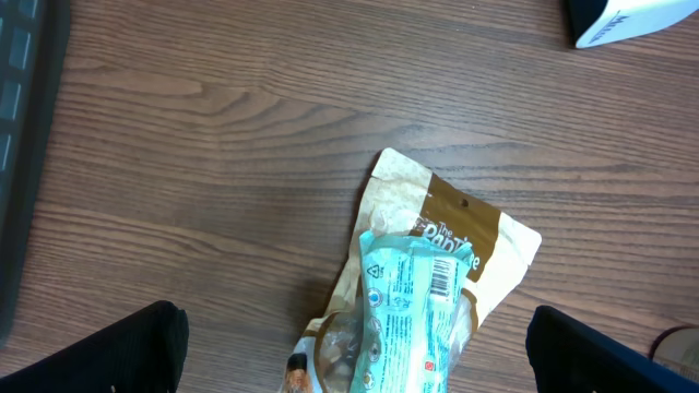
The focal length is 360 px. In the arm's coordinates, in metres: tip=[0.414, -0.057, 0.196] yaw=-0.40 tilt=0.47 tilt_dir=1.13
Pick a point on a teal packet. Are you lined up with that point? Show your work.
Teal packet: at (413, 273)
Spot straight below the gripper: (345, 241)
Gap right in the picture ~ 0.046 m
Gap up in the picture ~ -0.015 m
Picture right, in the arm's axes = (cos(yaw), sin(yaw)) = (cos(-0.40), sin(-0.40)) = (0.921, -0.389)
Picture up, in the arm's axes = (-sin(yaw), cos(yaw)) = (0.389, 0.921)
Move = gap right * picture right + gap up * picture up = 0.046 * (0.921, -0.389) + (-0.015) * (0.389, 0.921) = (0.037, -0.032) m
New position = tip + move = (0.414, -0.057) + (0.037, -0.032) = (0.451, -0.089) m
Distance to move = sqrt(0.037**2 + (-0.032)**2) = 0.049 m
Lined up (within 0.02 m)? 0.049 >= 0.02, so no
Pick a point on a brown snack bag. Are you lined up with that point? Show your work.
Brown snack bag: at (413, 206)
Spot straight below the gripper: (345, 241)
Gap right in the picture ~ 0.049 m
Gap up in the picture ~ 0.030 m
Picture right, in the arm's axes = (cos(yaw), sin(yaw)) = (cos(-0.40), sin(-0.40)) = (0.921, -0.389)
Picture up, in the arm's axes = (-sin(yaw), cos(yaw)) = (0.389, 0.921)
Move = gap right * picture right + gap up * picture up = 0.049 * (0.921, -0.389) + 0.030 * (0.389, 0.921) = (0.057, 0.009) m
New position = tip + move = (0.414, -0.057) + (0.057, 0.009) = (0.471, -0.048) m
Distance to move = sqrt(0.057**2 + 0.009**2) = 0.058 m
Lined up (within 0.02 m)? 0.058 >= 0.02, so no
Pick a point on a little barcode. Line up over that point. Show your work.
Little barcode: at (442, 269)
Spot straight below the gripper: (345, 241)
Gap right in the picture ~ 0.066 m
Gap up in the picture ~ -0.013 m
Picture right, in the arm's axes = (cos(yaw), sin(yaw)) = (cos(-0.40), sin(-0.40)) = (0.921, -0.389)
Picture up, in the arm's axes = (-sin(yaw), cos(yaw)) = (0.389, 0.921)
Move = gap right * picture right + gap up * picture up = 0.066 * (0.921, -0.389) + (-0.013) * (0.389, 0.921) = (0.056, -0.038) m
New position = tip + move = (0.414, -0.057) + (0.056, -0.038) = (0.470, -0.095) m
Distance to move = sqrt(0.056**2 + (-0.038)**2) = 0.068 m
Lined up already (within 0.02 m)? 0.068 >= 0.02, so no
